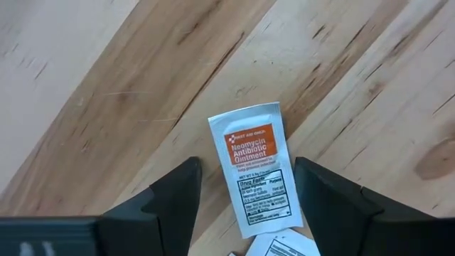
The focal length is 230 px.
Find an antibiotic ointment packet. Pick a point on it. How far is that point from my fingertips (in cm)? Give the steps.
Where the fingertips would meet: at (250, 170), depth ≈ 11.0 cm
Antibiotic ointment packet: at (257, 168), depth ≈ 9.0 cm
Forward = object depth − fingertip depth = 9.0 − 11.0 = -2.0 cm
Right of the fingertips ≈ 0.1 cm
Down from the fingertips ≈ -0.4 cm
Distance = √(forward² + right² + down²) = √((-2.0)² + 0.1² + (-0.4)²) = 2.0 cm
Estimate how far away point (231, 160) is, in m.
0.089
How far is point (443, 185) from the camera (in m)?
0.094
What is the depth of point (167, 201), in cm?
6.4
